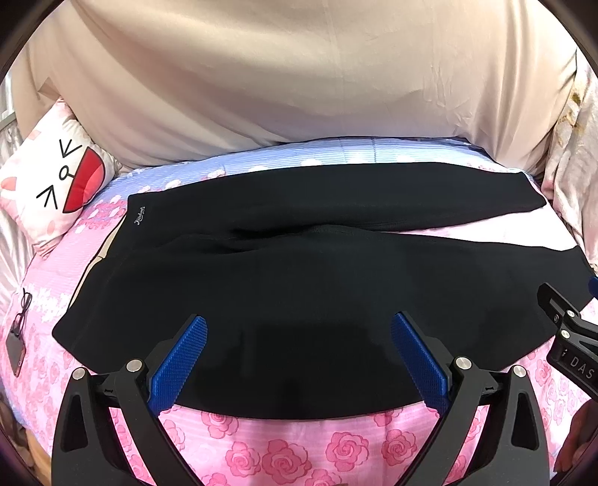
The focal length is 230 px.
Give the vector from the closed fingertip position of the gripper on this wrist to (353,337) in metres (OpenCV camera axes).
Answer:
(0.045, 0.039, 0.054)

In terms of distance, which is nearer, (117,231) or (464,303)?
(464,303)

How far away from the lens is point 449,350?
164mm

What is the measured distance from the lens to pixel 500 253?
0.224m

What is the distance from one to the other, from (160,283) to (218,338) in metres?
0.102

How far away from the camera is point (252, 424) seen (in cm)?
14.4

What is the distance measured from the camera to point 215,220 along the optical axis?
0.866 ft

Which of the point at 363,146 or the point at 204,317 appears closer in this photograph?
the point at 204,317

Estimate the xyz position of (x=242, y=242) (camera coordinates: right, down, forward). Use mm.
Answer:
(-65, -9, 253)

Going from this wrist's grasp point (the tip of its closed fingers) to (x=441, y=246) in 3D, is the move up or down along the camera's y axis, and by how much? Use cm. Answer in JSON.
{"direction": "up", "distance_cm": 3.9}

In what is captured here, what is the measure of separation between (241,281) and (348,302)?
0.349 ft

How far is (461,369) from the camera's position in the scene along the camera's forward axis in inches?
2.37

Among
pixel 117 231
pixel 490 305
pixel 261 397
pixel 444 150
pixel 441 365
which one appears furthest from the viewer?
pixel 444 150

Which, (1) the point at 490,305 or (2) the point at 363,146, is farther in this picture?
(2) the point at 363,146

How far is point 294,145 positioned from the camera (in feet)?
1.544

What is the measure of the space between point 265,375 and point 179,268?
6.02 inches

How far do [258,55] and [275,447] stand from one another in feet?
1.559

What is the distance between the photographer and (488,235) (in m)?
0.262

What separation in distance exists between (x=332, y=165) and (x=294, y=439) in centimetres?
38.4

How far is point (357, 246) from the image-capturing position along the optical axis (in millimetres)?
249

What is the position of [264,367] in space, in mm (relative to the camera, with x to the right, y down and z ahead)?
(-30, 96, 173)

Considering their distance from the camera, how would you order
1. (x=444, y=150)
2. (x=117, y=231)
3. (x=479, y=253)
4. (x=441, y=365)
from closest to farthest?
(x=441, y=365)
(x=479, y=253)
(x=117, y=231)
(x=444, y=150)

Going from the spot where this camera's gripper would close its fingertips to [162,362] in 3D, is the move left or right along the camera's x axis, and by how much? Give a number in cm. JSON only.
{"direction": "left", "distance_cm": 5.3}

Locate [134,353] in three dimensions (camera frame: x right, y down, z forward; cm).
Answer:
(-17.3, 10.7, 17.7)

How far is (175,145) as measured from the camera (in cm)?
44.5

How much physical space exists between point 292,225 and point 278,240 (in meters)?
0.027

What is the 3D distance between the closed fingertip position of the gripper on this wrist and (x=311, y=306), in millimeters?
78
